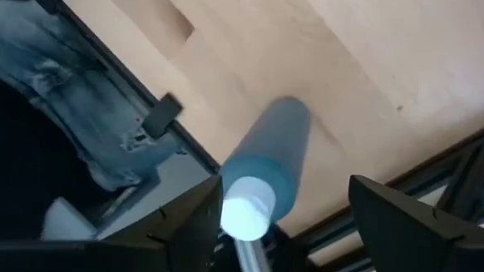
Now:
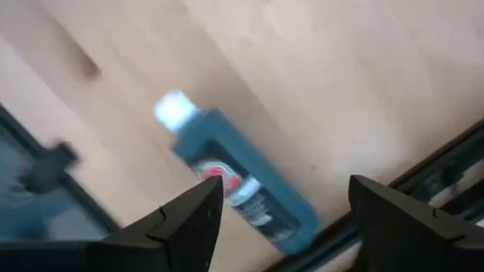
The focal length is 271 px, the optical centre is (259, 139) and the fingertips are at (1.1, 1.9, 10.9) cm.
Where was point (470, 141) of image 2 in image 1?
out of view
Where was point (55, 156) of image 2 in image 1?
[163, 109]
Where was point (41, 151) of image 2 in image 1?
[154, 103]
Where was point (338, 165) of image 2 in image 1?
[429, 105]
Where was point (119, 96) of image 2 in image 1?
[211, 52]
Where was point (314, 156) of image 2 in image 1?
[401, 97]
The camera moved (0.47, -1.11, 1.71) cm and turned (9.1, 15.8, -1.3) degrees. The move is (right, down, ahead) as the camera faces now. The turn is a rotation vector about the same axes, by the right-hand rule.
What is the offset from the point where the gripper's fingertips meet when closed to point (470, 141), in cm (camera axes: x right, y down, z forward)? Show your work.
In image 1: out of view, so can't triangulate
Depth by eye ≈ 23.7 cm
Right of the camera ≈ 18.7 cm
Down from the camera ≈ 0.2 cm
From the fingertips = (right, down, depth) − fingertips = (18.7, 0.2, 23.7) − (1.1, 1.9, 10.9) = (17.6, -1.7, 12.8) cm
Between the fingers? no
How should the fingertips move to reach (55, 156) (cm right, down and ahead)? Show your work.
In image 1: (163, 109)
Lens distortion: small, but the parallax is too slight for a reliable depth
Depth by eye ≈ 23.9 cm
Right of the camera ≈ -18.2 cm
Down from the camera ≈ 1.5 cm
From the fingertips = (right, down, depth) − fingertips = (-18.2, 1.5, 23.9) − (1.1, 1.9, 10.9) = (-19.3, -0.4, 13.0) cm
Between the fingers? no
